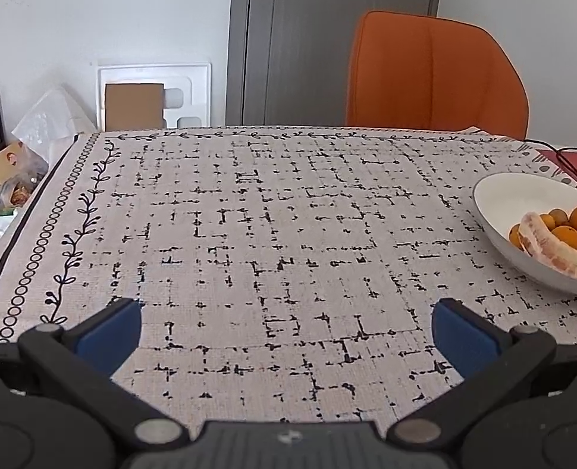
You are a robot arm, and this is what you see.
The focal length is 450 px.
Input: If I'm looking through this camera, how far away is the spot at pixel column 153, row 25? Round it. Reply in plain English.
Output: The spot at pixel column 153, row 25 has a depth from the camera of 1.54m.
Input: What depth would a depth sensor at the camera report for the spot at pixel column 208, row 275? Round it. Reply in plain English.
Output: The spot at pixel column 208, row 275 appears at a camera distance of 0.34m.
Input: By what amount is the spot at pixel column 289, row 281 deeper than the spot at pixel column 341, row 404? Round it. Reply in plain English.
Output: The depth offset of the spot at pixel column 289, row 281 relative to the spot at pixel column 341, row 404 is 0.09m.
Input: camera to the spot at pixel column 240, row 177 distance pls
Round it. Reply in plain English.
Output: The camera depth at the spot at pixel column 240, row 177 is 0.48m.
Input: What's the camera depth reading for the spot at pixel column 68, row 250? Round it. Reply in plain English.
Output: From the viewpoint of this photo, the spot at pixel column 68, row 250 is 0.35m away.
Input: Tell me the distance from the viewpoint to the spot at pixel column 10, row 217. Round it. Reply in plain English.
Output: The spot at pixel column 10, row 217 appears at a camera distance of 1.29m.
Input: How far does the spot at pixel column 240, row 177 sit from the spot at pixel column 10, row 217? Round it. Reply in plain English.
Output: The segment joining the spot at pixel column 10, row 217 and the spot at pixel column 240, row 177 has a length of 1.20m.
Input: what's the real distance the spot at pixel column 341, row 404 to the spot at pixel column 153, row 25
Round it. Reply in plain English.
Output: The spot at pixel column 341, row 404 and the spot at pixel column 153, row 25 are 1.68m apart.
